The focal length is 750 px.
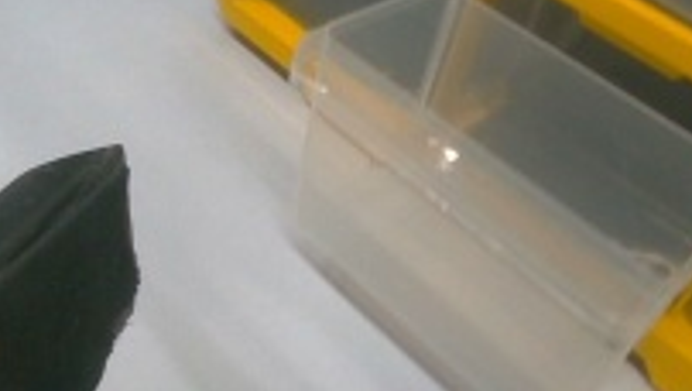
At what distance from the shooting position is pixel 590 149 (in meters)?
0.25

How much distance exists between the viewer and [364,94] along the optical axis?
0.20 metres

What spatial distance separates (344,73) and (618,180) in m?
0.11

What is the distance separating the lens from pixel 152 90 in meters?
0.34

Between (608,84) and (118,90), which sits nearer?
(608,84)

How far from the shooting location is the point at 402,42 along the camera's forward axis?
0.799 ft

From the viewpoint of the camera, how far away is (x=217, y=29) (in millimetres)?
385

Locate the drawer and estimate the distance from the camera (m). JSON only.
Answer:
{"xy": [515, 200], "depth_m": 0.177}

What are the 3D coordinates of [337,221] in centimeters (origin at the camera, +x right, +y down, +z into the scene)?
(-0.3, 0.8, 24.7)

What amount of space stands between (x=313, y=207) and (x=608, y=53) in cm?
11.3

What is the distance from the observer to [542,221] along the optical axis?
0.17 metres

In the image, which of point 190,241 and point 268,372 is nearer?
point 268,372

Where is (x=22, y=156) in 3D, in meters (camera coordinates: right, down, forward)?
(-0.127, -0.016, 0.295)

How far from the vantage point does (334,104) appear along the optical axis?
204 millimetres

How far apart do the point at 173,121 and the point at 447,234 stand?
6.48 inches

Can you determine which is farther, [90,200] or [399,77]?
[399,77]

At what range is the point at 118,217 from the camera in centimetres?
8.1
